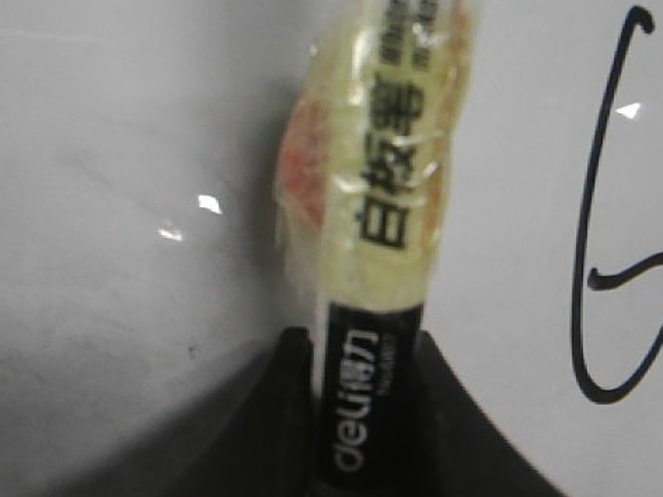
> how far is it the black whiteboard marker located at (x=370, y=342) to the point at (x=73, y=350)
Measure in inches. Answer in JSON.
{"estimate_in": 1.8}
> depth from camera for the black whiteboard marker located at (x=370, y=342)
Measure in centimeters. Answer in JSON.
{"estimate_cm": 8.9}
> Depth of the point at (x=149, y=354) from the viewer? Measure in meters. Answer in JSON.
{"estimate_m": 0.110}
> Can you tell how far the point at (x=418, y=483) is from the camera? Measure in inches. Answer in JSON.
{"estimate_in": 3.4}
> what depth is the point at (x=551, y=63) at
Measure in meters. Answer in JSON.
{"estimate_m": 0.125}
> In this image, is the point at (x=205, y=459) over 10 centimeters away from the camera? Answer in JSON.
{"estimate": false}
